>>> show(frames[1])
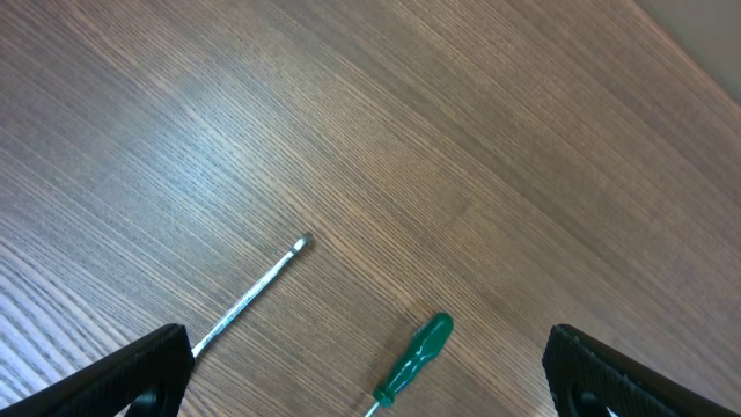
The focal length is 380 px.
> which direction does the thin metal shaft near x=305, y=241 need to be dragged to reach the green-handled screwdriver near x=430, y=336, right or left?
right
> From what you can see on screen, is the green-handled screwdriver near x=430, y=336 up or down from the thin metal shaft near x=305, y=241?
down
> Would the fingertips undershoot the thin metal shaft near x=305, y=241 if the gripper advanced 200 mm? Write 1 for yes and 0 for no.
0
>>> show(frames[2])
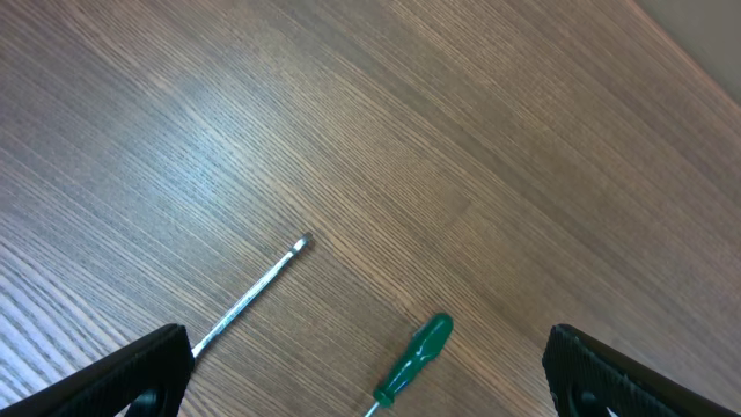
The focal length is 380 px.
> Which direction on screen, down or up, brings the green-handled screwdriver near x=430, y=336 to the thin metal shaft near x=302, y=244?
up
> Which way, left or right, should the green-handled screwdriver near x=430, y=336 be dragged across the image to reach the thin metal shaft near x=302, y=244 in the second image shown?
left
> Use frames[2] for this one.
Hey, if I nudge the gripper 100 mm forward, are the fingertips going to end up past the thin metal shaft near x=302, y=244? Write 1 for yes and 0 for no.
0
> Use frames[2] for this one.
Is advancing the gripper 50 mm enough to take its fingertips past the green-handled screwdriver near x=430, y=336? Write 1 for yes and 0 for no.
0
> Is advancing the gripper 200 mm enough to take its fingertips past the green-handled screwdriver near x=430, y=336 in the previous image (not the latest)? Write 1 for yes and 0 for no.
1
